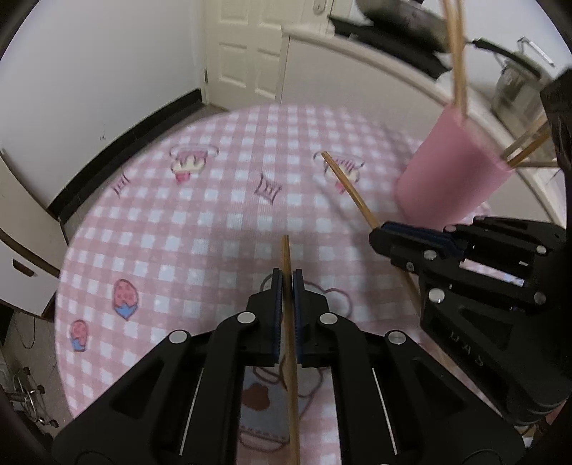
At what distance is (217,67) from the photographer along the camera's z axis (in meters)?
1.12

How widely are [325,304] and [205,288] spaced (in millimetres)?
92

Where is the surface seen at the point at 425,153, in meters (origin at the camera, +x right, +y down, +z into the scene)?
(0.121, -0.058, 0.161)

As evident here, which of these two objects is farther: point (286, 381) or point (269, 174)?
point (269, 174)

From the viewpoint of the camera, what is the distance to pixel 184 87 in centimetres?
122.7

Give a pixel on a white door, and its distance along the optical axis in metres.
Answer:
(246, 47), 0.914 metres

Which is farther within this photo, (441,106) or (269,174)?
(441,106)

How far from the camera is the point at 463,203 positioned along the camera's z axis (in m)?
0.14

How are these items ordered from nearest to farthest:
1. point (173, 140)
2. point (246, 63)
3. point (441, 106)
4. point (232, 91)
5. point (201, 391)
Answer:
point (201, 391) < point (173, 140) < point (441, 106) < point (246, 63) < point (232, 91)

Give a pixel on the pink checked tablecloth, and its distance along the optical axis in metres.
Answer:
[200, 229], 0.165 metres

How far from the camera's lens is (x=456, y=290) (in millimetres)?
70

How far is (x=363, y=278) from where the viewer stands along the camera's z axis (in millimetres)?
160

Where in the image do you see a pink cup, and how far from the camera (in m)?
(453, 175), 0.134 m

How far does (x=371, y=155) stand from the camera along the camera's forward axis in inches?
9.18

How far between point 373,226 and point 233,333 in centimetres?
12.0

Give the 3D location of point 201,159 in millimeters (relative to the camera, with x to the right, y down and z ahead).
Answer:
(-86, -61, 202)

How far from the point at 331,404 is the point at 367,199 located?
0.580 feet

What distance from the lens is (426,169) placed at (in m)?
0.16

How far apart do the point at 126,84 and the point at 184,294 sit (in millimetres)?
1405

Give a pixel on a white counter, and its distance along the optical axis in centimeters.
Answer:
(386, 71), 30.9 centimeters

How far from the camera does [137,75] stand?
0.87m

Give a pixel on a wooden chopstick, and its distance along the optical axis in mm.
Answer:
(286, 258), 132 mm
